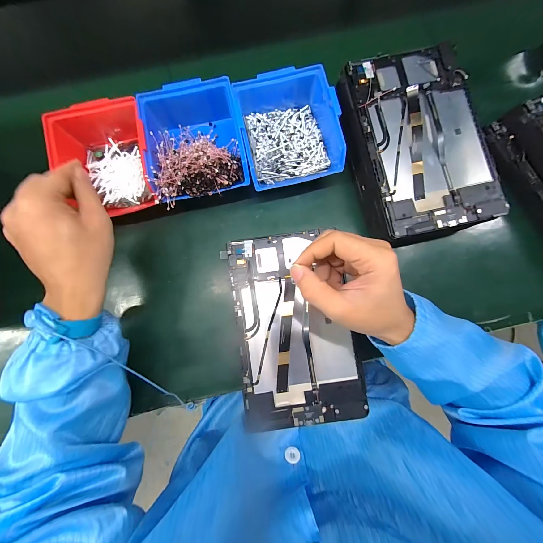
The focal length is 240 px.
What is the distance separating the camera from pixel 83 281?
23.5 cm

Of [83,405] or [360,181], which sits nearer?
[83,405]

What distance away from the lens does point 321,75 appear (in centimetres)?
31.4

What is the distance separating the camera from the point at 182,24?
81.6 centimetres

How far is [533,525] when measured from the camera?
17.9cm

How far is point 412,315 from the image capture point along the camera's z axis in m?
0.235

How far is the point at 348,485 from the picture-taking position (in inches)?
10.94

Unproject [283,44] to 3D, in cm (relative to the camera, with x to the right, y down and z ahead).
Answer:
(3.9, -76.5, 81.9)

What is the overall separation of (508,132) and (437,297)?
25.4 centimetres

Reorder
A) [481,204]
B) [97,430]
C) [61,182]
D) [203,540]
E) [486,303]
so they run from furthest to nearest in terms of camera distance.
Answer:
[486,303]
[481,204]
[97,430]
[61,182]
[203,540]

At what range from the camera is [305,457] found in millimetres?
318

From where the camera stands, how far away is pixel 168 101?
13.34 inches

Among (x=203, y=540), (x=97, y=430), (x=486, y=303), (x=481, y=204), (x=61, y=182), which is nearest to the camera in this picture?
(x=203, y=540)

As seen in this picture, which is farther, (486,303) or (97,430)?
(486,303)

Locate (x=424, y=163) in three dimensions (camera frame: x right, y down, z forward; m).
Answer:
(0.194, -0.137, 0.309)

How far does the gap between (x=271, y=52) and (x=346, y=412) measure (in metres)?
1.063

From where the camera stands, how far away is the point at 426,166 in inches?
12.15

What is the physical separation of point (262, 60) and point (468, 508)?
1.121m

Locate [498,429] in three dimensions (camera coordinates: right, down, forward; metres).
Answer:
(0.239, 0.167, 0.257)

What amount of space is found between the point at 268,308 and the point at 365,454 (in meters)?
0.216

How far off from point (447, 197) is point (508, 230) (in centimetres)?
13.8

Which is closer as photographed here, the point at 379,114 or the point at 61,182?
the point at 61,182

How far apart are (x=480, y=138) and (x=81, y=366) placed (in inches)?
20.78
